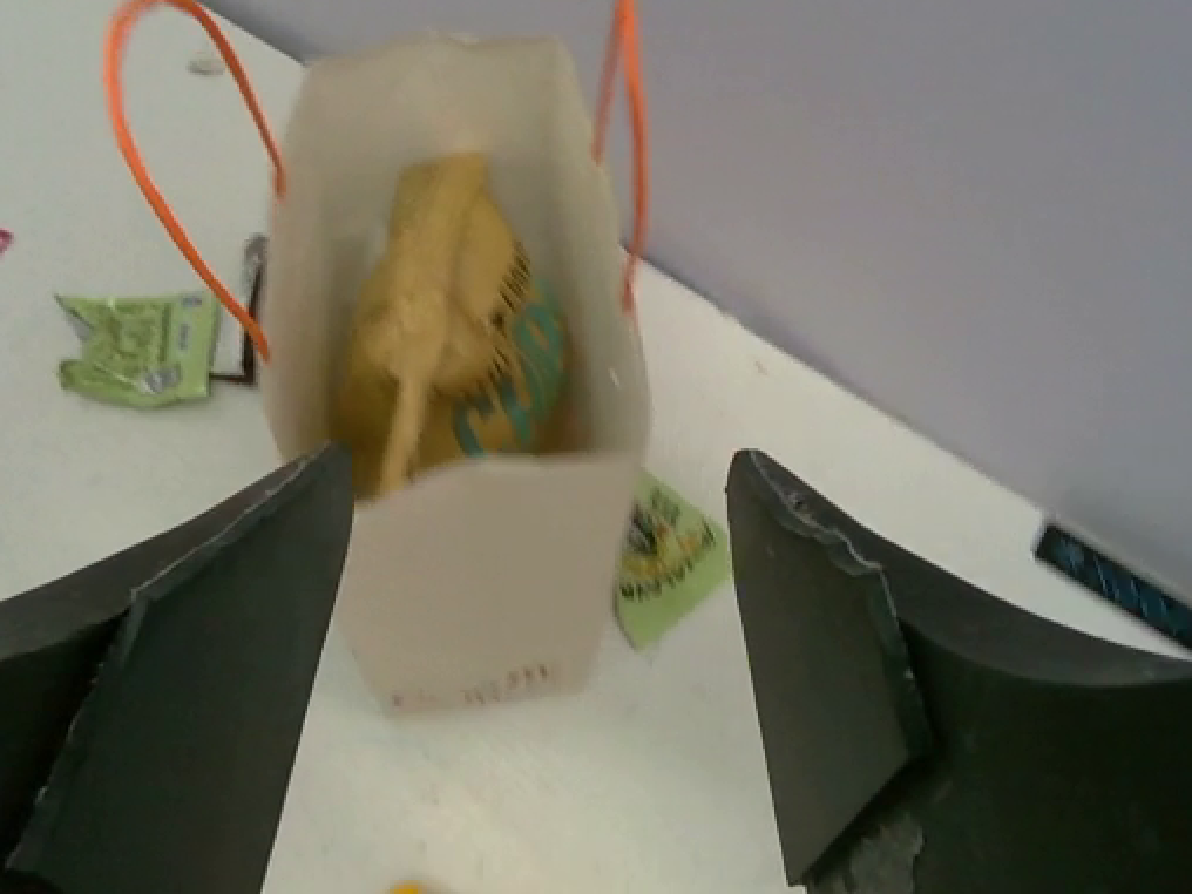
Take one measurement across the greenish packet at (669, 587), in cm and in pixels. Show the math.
Actual size ≈ 8.2 cm
Edges: (656, 639), (691, 505)
Size in the image = √((691 − 656)² + (639 − 505)²) = 138 px
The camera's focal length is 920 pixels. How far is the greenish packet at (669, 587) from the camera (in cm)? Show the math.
Depth = focal length × actual size / size in the image = 920 × 8.2 / 138 = 54.7 cm
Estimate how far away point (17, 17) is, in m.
0.77
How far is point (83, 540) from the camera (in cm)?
53.3
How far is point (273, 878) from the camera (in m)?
0.45
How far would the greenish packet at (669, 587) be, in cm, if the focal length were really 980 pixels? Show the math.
Depth = focal length × actual size / size in the image = 980 × 8.2 / 138 = 58.2 cm
